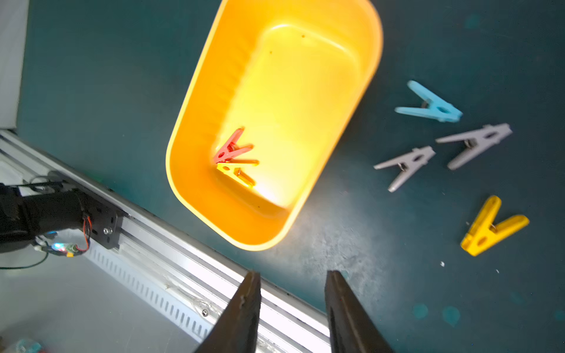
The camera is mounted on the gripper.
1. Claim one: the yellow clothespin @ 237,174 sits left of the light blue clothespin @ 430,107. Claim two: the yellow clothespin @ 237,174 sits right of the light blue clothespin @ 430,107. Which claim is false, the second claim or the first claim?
the second claim
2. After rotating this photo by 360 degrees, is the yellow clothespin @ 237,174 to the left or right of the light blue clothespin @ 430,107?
left
